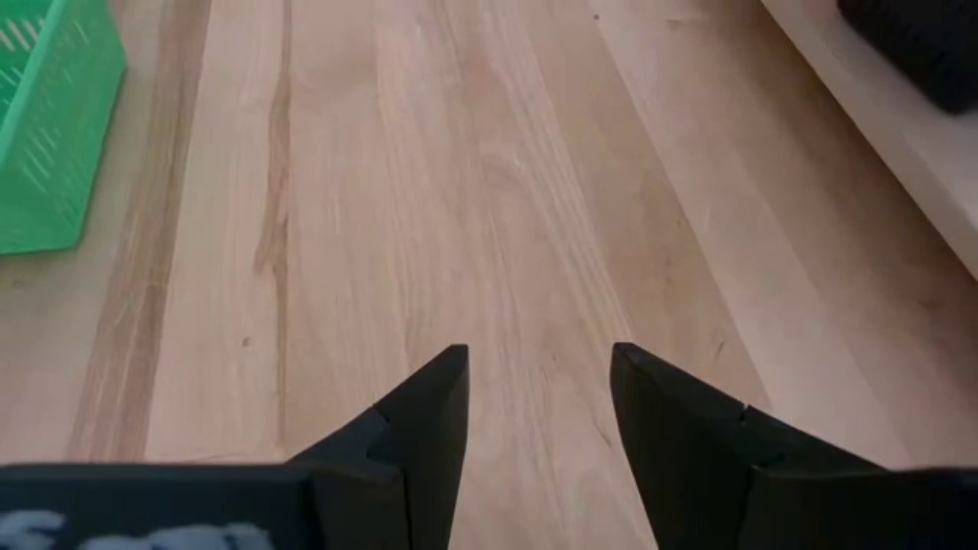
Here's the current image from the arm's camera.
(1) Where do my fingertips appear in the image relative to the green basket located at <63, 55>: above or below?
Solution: below
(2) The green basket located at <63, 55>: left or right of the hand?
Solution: left
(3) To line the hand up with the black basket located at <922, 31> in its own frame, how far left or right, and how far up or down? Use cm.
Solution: right by 18.9, up by 8.3
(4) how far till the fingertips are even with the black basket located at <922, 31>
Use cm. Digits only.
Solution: 16.0
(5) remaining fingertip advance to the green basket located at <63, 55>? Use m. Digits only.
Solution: 0.129
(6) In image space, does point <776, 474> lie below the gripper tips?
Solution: yes
